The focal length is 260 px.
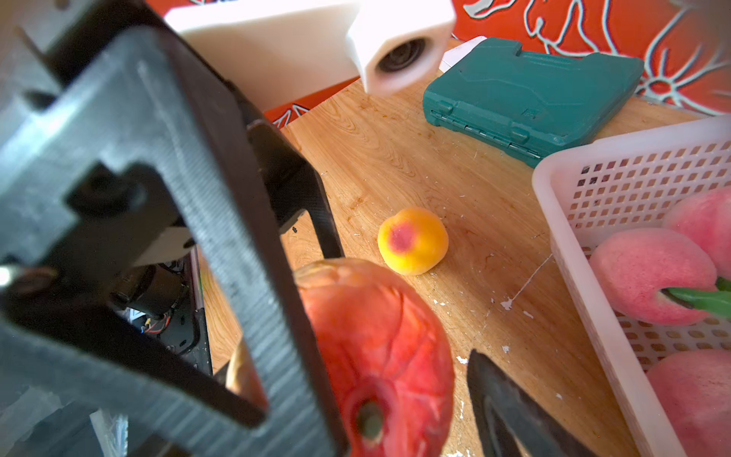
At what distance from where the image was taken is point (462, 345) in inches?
10.86

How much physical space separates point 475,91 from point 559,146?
6.02 inches

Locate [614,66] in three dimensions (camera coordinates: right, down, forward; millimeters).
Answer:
(358, -204, 356)

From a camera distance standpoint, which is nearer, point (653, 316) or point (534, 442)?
point (534, 442)

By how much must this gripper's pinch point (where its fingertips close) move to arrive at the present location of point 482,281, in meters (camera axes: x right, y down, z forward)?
(0.148, 0.014, 0.211)

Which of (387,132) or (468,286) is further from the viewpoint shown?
(387,132)

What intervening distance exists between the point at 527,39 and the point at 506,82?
0.205 metres

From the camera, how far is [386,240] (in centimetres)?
29.3

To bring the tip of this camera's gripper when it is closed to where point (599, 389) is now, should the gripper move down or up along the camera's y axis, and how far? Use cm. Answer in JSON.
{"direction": "down", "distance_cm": 8.8}

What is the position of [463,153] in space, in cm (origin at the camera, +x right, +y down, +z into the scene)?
(17.4, -10.7, 42.1)

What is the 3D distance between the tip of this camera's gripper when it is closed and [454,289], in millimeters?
245

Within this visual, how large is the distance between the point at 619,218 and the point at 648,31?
304mm

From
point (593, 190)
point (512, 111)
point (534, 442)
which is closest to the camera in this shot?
point (534, 442)

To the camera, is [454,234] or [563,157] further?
[454,234]

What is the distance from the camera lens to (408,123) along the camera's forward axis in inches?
19.67

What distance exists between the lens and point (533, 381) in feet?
0.801

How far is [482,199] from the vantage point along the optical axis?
366 mm

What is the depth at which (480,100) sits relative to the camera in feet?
1.293

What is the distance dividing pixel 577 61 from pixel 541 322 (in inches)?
14.49

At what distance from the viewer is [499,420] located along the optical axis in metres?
0.076

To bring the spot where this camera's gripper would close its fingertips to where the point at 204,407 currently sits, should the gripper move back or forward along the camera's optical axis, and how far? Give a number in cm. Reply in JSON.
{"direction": "back", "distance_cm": 4.9}

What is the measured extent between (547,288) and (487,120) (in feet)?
0.753

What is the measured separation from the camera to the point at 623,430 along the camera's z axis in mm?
212

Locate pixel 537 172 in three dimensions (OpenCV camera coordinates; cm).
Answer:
(17.0, -4.4, 24.1)

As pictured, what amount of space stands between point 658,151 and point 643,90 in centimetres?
28.4

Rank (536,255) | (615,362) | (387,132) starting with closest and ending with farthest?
(615,362)
(536,255)
(387,132)

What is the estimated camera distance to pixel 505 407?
0.234 ft
